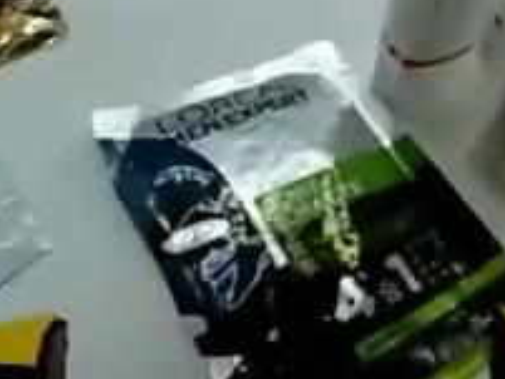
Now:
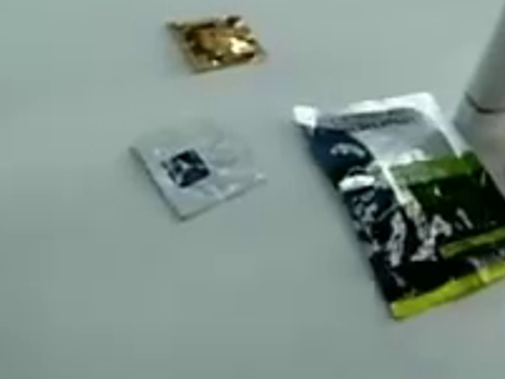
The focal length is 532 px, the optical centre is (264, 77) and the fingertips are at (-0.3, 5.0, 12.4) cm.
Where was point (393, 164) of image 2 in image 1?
[262, 189]
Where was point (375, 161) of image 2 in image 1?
[230, 190]
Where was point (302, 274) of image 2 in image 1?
out of view
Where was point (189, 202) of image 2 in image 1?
out of view
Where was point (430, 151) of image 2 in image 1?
[334, 149]
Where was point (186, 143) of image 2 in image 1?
out of view
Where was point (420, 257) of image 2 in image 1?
[320, 367]
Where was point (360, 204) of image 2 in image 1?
[204, 278]
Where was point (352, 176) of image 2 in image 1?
[191, 226]
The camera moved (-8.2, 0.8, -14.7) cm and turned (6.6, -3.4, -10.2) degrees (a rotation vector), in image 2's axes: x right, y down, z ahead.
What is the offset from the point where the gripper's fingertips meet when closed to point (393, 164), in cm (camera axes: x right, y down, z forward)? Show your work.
Same point in image 1: (262, 189)
Lens distortion: small
Corrected for the turn = (262, 189) rotated by (-6.6, 3.4, 10.2) degrees = (268, 255)
Shift in x = 268 - 393 = -125 px
Pixels from centre = 268 - 264 = 4 px
Depth = (focal length · move right - pixels from centre · move ahead) / shift = (532 · (-8.2) - 4 · (-14.7)) / (-125) = (-4362.4 - (-58.8)) / (-125) = -4303.6 / (-125) = 34.4 cm
Right of the camera ≈ 8.6 cm
Down from the camera ≈ 5.8 cm
From the fingertips = (right, down, depth) - fingertips = (8.6, 5.8, 34.4) - (-0.3, 5.0, 12.4) = (8.9, 0.8, 22.0) cm
Between the fingers? no
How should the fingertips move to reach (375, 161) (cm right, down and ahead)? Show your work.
Same point in image 1: (230, 190)
Lens distortion: small
Corrected for the turn = (230, 190) rotated by (-6.6, 3.4, 10.2) degrees = (235, 250)
Shift in x = 235 - 375 = -140 px
Pixels from centre = 235 - 264 = -29 px
Depth = (focal length · move right - pixels from centre · move ahead) / shift = (532 · (-8.2) - (-29) · (-14.7)) / (-140) = (-4362.4 - 426.3) / (-140) = -4788.7 / (-140) = 34.2 cm
Right of the camera ≈ 7.3 cm
Down from the camera ≈ 5.5 cm
From the fingertips = (right, down, depth) - fingertips = (7.3, 5.5, 34.2) - (-0.3, 5.0, 12.4) = (7.6, 0.5, 21.8) cm
Between the fingers? no
